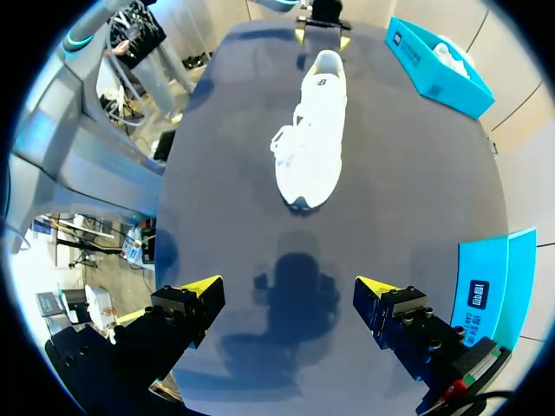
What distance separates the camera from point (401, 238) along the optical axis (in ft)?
0.91

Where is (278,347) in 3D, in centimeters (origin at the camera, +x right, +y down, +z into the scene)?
(-1.9, 23.4, 25.6)

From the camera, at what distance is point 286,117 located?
0.33 metres

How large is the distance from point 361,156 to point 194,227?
1.098 ft

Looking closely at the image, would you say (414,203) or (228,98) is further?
(228,98)

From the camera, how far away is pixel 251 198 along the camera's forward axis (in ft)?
1.01

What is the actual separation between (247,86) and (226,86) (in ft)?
0.20

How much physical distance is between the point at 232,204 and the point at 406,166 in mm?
338

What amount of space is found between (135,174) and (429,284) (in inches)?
35.14

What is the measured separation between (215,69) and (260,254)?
1.789ft

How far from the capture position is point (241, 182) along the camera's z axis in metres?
0.31

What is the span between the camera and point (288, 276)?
0.28 metres

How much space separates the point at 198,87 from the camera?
1.250 ft

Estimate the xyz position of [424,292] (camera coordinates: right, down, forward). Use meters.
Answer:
(0.256, 0.151, 0.253)

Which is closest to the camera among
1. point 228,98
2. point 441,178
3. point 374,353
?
point 374,353

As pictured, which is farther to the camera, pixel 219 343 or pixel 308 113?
pixel 219 343

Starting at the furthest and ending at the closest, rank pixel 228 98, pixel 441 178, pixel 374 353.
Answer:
pixel 228 98, pixel 441 178, pixel 374 353

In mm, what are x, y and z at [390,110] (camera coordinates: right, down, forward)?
(234, -238, 326)

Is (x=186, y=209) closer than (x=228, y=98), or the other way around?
(x=186, y=209)

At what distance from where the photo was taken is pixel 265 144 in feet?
1.07

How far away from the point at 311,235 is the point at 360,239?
0.08m

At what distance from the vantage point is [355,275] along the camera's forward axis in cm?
27.2

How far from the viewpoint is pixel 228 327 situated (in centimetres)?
26.7
